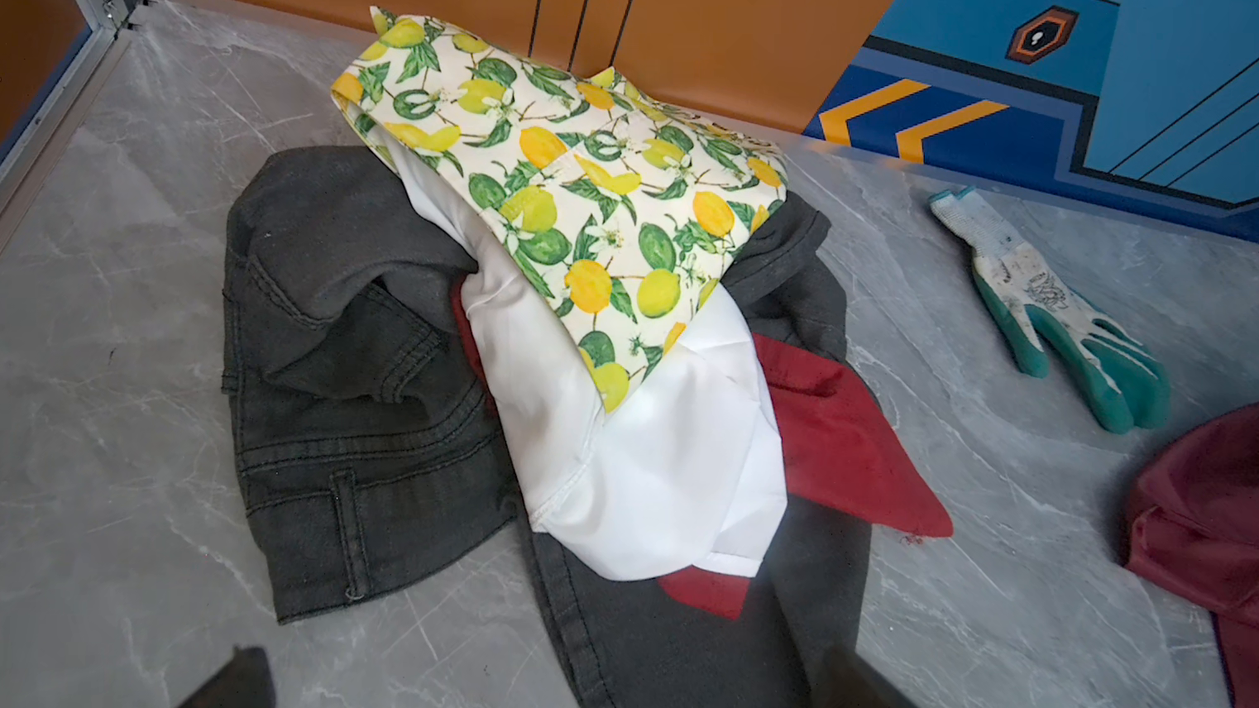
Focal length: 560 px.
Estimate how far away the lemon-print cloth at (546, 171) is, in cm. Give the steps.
Real span ~ 19.3 cm
Edges: (375, 43), (709, 293)
Apparent span = sqrt((709 - 375)**2 + (293 - 43)**2) = 417 px
Distance from the camera = focal length * real span / apparent span = 560 * 19.3 / 417 = 25.9 cm
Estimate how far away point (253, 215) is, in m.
0.274
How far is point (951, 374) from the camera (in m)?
0.421
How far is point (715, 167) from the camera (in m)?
0.286
